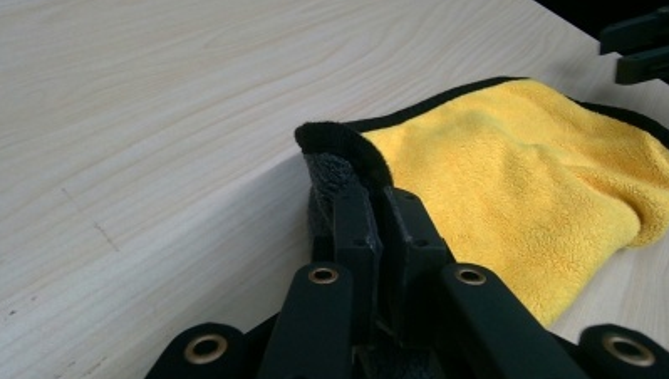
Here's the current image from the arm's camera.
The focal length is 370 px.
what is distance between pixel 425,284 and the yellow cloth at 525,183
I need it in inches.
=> 7.1 in.
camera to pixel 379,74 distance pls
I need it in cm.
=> 29.1 cm.
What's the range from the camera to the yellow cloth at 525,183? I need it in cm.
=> 22.7 cm.
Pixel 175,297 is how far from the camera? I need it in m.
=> 0.163 m.
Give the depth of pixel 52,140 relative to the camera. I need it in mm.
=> 194 mm.
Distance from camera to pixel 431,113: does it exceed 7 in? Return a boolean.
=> True
